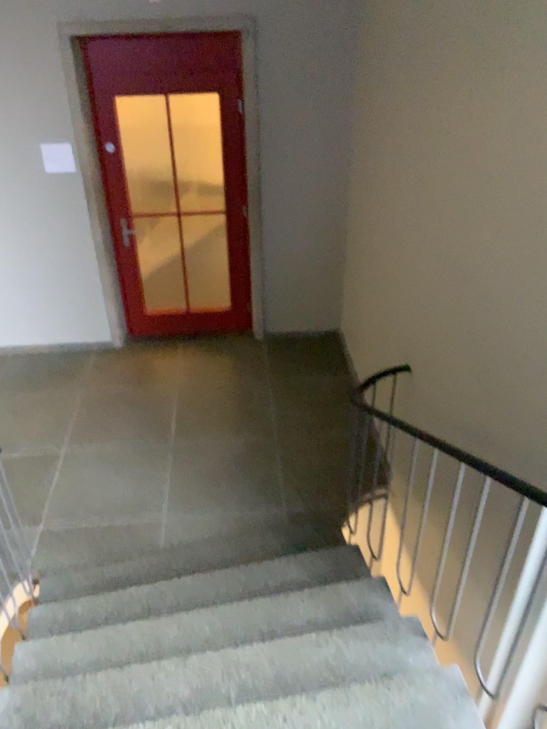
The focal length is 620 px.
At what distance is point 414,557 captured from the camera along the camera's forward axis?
332 cm

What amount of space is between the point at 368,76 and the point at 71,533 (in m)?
3.32

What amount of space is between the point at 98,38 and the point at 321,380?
2.88 metres

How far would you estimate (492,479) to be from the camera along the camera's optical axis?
196 cm

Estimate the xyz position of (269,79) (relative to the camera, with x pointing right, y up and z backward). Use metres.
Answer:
(-0.03, 1.99, -4.31)

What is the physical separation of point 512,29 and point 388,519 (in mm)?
2431

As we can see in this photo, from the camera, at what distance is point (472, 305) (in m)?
2.48

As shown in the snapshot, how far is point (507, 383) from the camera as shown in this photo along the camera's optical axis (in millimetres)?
2222

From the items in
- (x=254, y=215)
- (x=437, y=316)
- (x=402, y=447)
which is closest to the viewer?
(x=437, y=316)

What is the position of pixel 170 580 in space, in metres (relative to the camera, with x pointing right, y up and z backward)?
(-0.51, -1.07, -3.11)

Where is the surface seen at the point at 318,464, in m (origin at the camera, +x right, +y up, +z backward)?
(0.30, -0.66, -4.11)

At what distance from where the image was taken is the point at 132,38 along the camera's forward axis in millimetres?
4140

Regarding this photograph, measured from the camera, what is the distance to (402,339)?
352 centimetres

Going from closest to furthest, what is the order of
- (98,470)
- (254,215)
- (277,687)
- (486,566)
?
1. (277,687)
2. (486,566)
3. (98,470)
4. (254,215)

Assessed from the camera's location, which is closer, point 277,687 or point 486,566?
point 277,687

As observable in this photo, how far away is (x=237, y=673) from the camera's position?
2.29 meters

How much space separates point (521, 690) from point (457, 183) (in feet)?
6.02

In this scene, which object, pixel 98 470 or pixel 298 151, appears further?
pixel 298 151

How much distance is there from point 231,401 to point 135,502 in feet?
3.83

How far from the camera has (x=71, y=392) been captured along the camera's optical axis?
479 centimetres

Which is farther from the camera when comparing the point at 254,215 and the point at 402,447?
the point at 254,215

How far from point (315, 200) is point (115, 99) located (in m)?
1.64

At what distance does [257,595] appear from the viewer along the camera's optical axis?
287 centimetres
